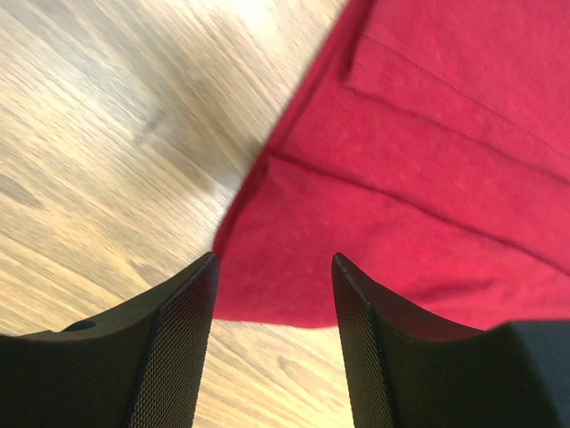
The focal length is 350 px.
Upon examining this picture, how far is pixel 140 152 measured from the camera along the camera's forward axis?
16.3cm

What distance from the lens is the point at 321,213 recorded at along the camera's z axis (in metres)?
0.19

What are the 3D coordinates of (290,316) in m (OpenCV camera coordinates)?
(0.002, 0.060, 0.215)

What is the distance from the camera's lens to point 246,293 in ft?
0.66

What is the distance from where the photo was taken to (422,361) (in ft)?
0.17

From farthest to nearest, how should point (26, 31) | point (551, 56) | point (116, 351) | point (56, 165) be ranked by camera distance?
point (551, 56)
point (56, 165)
point (26, 31)
point (116, 351)

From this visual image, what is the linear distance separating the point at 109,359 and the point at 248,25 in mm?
139

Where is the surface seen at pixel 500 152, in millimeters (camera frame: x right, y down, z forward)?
(123, -38, 198)

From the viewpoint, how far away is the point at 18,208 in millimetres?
163

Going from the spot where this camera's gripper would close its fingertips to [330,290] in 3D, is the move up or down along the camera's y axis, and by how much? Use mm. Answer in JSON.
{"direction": "down", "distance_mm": 25}

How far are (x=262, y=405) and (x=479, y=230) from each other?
0.20 m

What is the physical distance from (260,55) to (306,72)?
2.3 centimetres

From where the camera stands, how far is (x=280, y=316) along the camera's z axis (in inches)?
8.37

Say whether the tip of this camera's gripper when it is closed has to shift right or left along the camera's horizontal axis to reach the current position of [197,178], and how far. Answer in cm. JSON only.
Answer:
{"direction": "left", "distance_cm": 3.9}

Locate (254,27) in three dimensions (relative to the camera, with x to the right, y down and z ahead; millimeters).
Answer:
(-14, -82, 149)

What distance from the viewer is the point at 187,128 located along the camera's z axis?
0.534 feet

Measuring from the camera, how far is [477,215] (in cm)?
22.0

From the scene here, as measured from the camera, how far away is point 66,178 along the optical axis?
0.16 m

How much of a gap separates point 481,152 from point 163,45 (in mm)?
175

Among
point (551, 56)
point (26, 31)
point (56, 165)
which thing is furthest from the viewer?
point (551, 56)

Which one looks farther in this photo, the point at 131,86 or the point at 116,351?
the point at 131,86

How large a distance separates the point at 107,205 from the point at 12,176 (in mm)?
41

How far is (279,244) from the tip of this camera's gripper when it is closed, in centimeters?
4.3

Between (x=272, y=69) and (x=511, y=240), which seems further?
(x=511, y=240)

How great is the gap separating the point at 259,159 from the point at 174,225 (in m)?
0.06

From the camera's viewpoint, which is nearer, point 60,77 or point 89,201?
point 60,77

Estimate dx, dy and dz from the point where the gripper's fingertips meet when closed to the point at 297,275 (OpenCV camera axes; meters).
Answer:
(0.012, 0.014, 0.052)
